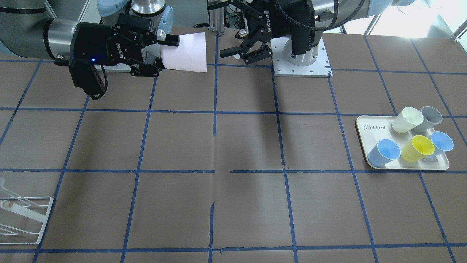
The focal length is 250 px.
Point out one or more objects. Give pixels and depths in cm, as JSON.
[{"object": "cream plastic tray", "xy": [371, 130], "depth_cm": 95.9}, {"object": "yellow plastic cup", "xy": [420, 146], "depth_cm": 88.0}, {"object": "cream plastic cup", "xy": [409, 117], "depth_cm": 93.8}, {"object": "white wire cup rack", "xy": [22, 220], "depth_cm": 74.4}, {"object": "grey plastic cup", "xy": [431, 117], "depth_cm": 93.7}]
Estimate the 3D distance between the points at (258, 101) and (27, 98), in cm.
87.1
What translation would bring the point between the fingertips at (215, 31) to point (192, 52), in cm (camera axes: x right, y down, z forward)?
-4.1, 4.2, -1.2
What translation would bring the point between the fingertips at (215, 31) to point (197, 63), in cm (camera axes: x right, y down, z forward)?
-3.3, 6.0, 0.0
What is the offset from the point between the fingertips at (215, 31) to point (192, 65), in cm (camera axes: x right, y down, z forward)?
-4.5, 6.4, 0.6
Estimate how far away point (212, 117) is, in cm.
95.4
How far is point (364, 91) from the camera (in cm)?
105.6
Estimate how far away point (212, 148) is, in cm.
89.4
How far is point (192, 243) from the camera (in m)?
0.739
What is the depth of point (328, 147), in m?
0.922
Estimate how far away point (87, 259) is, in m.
0.703
